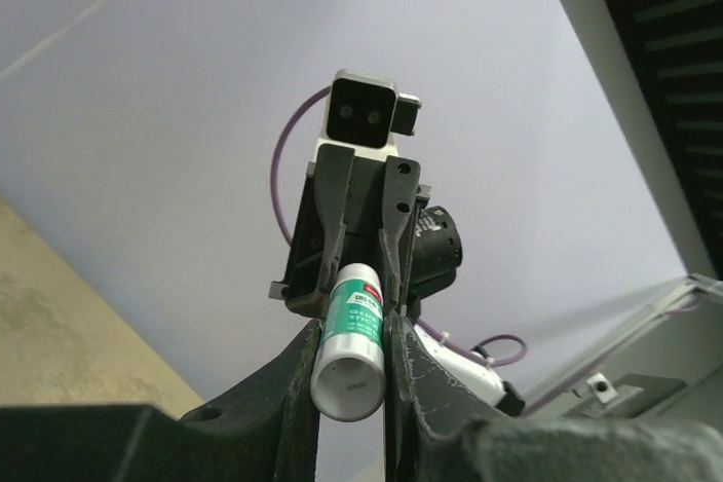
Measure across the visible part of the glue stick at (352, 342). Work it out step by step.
Physical span ~ 1.6 cm
Opposite edges: (320, 342), (381, 342)
Apparent span = 381 - 320 = 61 px
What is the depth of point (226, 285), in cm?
79.3
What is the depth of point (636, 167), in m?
0.854
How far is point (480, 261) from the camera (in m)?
0.853
